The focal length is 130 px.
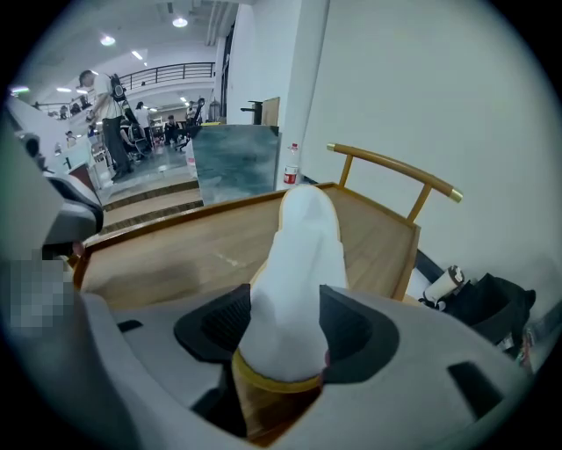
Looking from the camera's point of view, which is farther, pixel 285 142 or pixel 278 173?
pixel 278 173

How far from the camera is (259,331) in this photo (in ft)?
0.302

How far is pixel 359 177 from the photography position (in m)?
0.591

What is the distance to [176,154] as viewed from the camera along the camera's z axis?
2103 mm

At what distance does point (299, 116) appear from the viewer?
2.361 feet

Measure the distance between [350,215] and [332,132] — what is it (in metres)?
0.612

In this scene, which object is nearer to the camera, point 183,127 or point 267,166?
point 267,166

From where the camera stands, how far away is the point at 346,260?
17.6cm

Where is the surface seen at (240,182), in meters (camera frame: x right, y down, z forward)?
(-0.289, -0.242, 0.827)

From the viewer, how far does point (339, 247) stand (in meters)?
0.142

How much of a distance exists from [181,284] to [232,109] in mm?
2679

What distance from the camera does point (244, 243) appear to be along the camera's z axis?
187 mm

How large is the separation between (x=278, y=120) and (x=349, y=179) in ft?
1.946

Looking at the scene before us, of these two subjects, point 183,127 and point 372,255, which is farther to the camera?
point 183,127

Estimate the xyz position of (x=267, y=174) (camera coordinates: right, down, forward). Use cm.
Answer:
(-11.8, -31.3, 89.3)

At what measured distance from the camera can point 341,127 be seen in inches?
23.01

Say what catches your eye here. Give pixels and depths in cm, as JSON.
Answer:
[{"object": "slipper", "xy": [297, 263], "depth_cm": 12.8}]

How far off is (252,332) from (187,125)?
12.779ft
